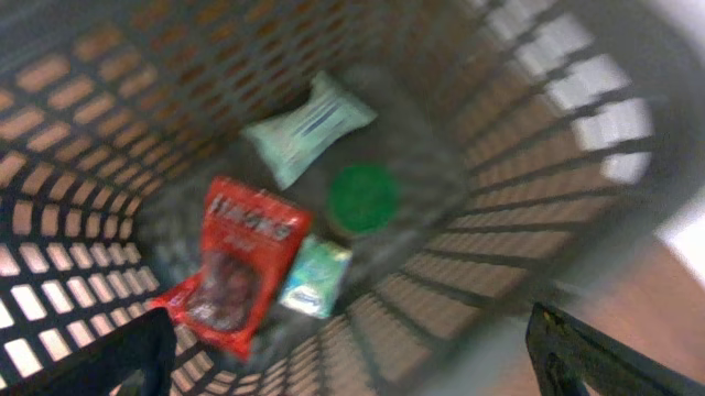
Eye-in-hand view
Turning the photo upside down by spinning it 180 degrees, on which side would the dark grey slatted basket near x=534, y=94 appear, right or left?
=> left
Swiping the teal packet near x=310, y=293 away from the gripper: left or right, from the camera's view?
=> left
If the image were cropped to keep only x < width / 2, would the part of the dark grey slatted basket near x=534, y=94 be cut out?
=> yes
